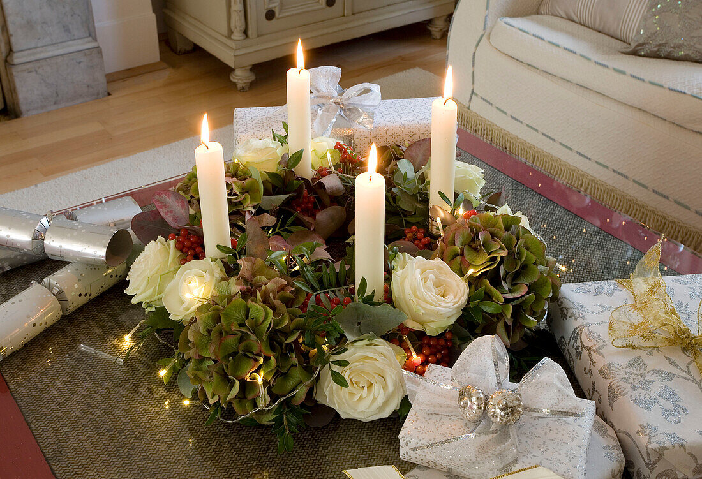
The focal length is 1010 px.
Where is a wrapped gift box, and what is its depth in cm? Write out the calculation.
Pixel: (383, 132)
Edges: (233, 125), (430, 122)
Size in the image = sqrt((430 - 233)**2 + (125 - 122)**2) = 197 px
True size ~ 28.1 cm
Distance = focal length * true size / size in the image = 1010 * 28.1 / 197 = 144.1 cm
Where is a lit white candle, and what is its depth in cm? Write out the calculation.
Pixel: (443, 149)
Edges: (437, 233), (448, 65)
Size in the image = sqrt((448 - 437)**2 + (233 - 65)**2) = 168 px
True size ~ 17.3 cm
Distance = focal length * true size / size in the image = 1010 * 17.3 / 168 = 104.0 cm
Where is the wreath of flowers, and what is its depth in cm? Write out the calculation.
Pixel: (311, 296)
Edges: (133, 300), (554, 261)
Size in the image = sqrt((554 - 133)**2 + (300 - 261)**2) = 423 px
True size ~ 40.1 cm
Distance = focal length * true size / size in the image = 1010 * 40.1 / 423 = 95.7 cm
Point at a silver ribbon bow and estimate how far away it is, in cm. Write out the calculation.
Pixel: (339, 101)
Edges: (311, 93), (374, 110)
Size in the image = sqrt((374 - 311)**2 + (110 - 93)**2) = 65 px
True size ~ 8.8 cm
Distance = focal length * true size / size in the image = 1010 * 8.8 / 65 = 136.7 cm
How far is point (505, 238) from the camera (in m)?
0.953
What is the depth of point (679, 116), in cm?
165.7
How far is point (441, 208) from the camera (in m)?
1.054
